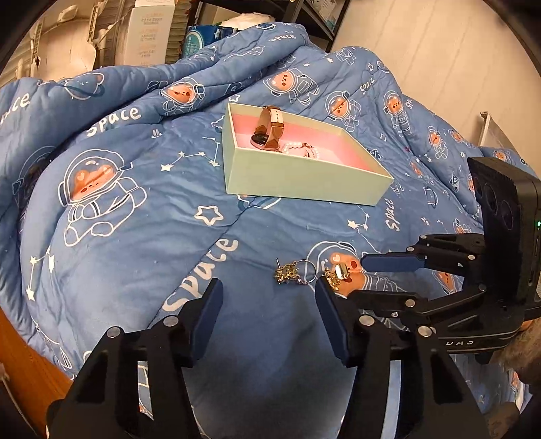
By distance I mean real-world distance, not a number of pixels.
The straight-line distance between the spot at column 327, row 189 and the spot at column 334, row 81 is 32 cm.
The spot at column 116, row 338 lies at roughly 5 cm from the camera.
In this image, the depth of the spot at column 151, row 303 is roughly 10 cm.
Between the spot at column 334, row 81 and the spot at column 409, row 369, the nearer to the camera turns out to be the spot at column 409, row 369.
